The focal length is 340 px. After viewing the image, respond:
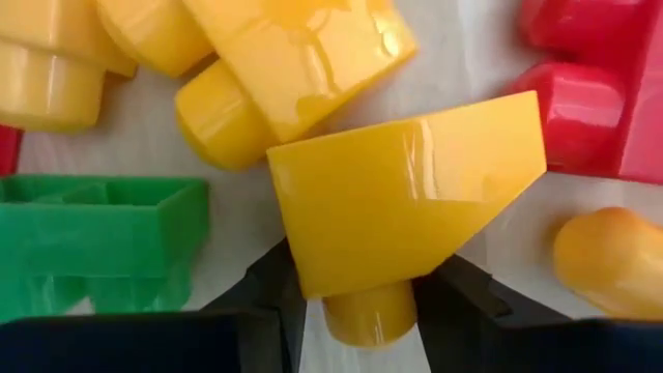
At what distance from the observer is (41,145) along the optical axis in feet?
0.364

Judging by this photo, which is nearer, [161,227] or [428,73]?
[161,227]

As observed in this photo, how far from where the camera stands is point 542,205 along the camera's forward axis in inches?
4.31

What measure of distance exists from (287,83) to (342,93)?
0.013 metres

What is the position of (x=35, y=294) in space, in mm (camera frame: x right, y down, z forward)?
(-73, 26, 82)

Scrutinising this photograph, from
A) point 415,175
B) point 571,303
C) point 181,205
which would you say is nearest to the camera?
point 415,175

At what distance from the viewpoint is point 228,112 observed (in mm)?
78

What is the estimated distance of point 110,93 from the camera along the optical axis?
0.109m

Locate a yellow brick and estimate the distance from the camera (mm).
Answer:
(399,202), 73 mm

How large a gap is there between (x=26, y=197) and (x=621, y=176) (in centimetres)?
16.7

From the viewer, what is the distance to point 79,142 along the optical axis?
111 millimetres

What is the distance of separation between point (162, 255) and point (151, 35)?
0.174 feet

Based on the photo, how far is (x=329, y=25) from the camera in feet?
0.241

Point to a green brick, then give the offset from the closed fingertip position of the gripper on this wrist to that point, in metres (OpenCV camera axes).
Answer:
(98,238), offset (-0.068, -0.006, -0.028)

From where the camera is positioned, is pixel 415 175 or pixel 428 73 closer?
pixel 415 175

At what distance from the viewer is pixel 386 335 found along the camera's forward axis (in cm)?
8.3

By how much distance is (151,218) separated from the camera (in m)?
0.081

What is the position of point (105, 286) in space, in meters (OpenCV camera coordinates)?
(-0.059, 0.026, 0.086)

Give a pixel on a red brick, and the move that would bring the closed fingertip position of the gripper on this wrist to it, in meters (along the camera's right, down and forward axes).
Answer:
[591, 93], offset (0.052, -0.041, -0.029)

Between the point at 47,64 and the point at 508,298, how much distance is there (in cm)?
11.9
